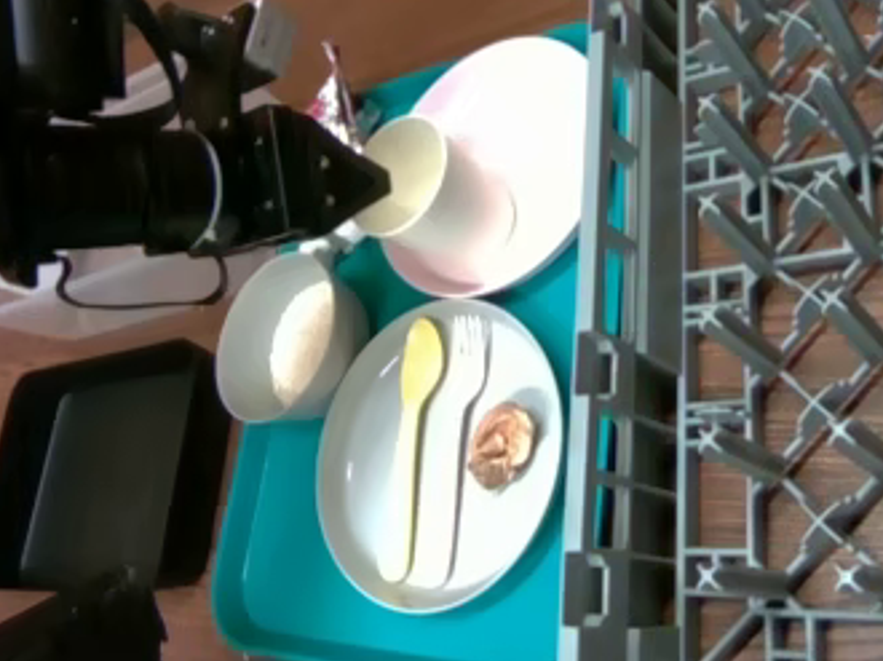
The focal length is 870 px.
Query: From the camera's view, which side of the gripper, right or left, is the same side the white cup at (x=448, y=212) is on?
Result: left
Query: For 'the gripper does not have the white cup on its ___ side' to be inaccurate in the camera view, which word goes in the blank, right or left?
Result: left
